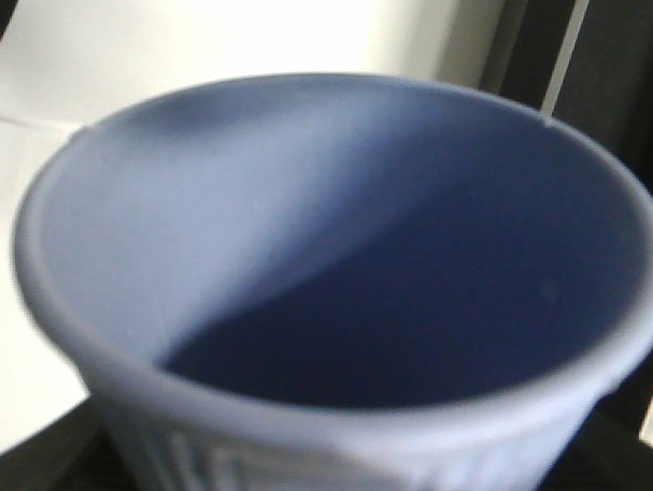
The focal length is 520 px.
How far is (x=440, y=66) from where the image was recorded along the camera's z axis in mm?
316

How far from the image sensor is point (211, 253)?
0.359 ft

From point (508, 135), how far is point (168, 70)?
0.893ft

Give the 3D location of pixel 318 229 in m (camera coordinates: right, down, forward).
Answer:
(-0.002, -0.004, 0.120)

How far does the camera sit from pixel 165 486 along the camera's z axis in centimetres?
6.4

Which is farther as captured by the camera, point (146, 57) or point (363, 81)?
point (146, 57)

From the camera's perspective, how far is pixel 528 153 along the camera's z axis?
9.6 centimetres

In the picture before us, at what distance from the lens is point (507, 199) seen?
0.330 feet

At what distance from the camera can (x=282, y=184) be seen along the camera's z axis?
0.368ft

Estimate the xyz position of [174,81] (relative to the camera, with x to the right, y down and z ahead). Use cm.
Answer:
(-9.2, -10.0, 32.3)

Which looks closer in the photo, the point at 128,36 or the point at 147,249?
the point at 147,249

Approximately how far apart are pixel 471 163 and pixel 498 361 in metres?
0.040

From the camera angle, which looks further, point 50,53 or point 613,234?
point 50,53

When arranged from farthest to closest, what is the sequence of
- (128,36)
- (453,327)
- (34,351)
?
(34,351)
(128,36)
(453,327)

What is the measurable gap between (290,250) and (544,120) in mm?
59

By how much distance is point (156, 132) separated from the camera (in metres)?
0.094

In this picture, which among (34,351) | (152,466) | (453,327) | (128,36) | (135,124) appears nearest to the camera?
(152,466)

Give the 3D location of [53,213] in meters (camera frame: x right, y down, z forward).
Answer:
(-0.038, -0.004, 0.074)

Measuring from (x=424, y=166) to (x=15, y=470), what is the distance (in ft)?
0.283

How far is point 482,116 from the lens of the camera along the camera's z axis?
101 millimetres

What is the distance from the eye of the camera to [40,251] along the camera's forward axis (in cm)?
6.7

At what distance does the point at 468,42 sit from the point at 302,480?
308 mm
